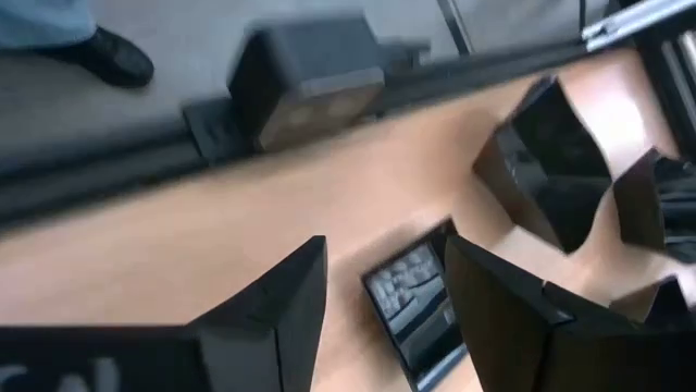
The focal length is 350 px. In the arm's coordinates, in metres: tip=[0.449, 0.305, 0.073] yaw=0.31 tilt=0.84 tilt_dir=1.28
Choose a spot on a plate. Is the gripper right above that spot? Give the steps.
Plate: pixel (412, 305)
Spot straight below the gripper: (301, 270)
Offset right in the picture ~ 0.056 m
Offset up in the picture ~ -0.014 m
Picture right, in the arm's axes = (cos(yaw), sin(yaw)) = (cos(0.31), sin(0.31)) = (0.952, 0.305)
Picture up, in the arm's axes = (-sin(yaw), cos(yaw)) = (-0.305, 0.952)
Move = offset right * picture right + offset up * picture up = 0.056 * (0.952, 0.305) + (-0.014) * (-0.305, 0.952) = (0.058, 0.004) m
Target = tip + move = (0.449, 0.305) + (0.058, 0.004) = (0.507, 0.309) m
Length of the move = sqrt(0.058**2 + 0.004**2) = 0.058 m
Lined up (within 0.02 m)? 0.058 >= 0.02, so no
